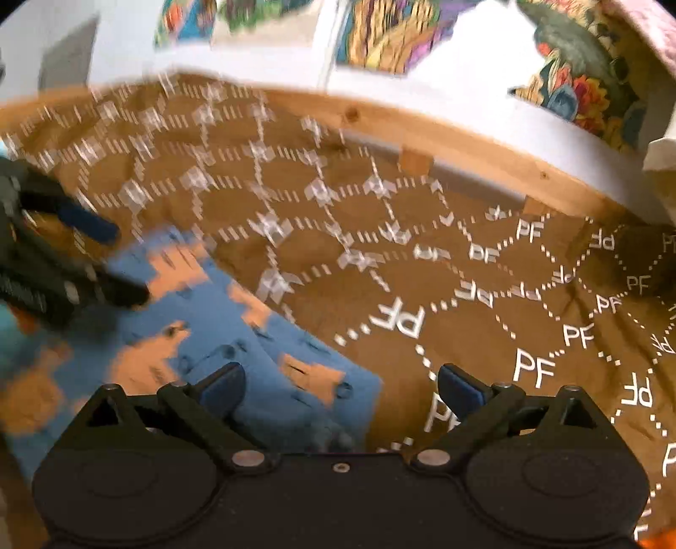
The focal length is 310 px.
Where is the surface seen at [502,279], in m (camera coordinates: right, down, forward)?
(0.154, -0.011, 0.277)

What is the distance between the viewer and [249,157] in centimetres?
35.1

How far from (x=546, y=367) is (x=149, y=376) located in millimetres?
249

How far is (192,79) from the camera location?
1.177ft

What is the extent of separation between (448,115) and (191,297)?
0.45 meters

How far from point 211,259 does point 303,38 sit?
468 millimetres

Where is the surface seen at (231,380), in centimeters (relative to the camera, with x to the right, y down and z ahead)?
(-4.4, 3.5, 11.6)

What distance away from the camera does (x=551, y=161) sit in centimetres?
37.9

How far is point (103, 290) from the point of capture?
135 mm

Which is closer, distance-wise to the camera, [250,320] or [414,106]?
[250,320]

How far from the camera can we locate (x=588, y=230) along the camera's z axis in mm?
278

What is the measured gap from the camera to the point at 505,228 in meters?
0.33

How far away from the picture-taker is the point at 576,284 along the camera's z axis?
25.5 cm

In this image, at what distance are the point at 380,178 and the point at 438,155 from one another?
0.10 m

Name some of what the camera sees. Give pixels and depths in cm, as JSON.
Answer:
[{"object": "pants", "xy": [211, 338], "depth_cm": 16.8}, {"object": "brown bedspread", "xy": [464, 295], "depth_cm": 23.3}]

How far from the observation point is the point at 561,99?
0.33 m

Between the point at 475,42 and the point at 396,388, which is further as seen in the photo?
the point at 475,42

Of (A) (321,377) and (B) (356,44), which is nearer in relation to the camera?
(A) (321,377)
